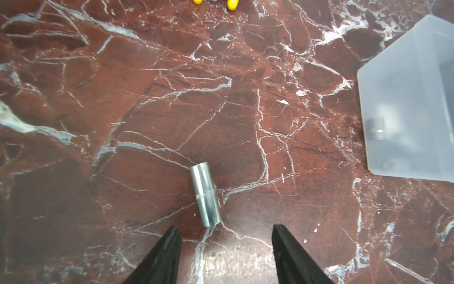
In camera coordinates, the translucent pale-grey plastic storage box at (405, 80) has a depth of 0.160 m.
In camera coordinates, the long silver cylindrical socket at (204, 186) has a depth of 0.131 m.
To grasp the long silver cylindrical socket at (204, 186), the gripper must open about 0.016 m.
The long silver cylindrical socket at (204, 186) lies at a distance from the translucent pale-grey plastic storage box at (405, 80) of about 0.222 m.
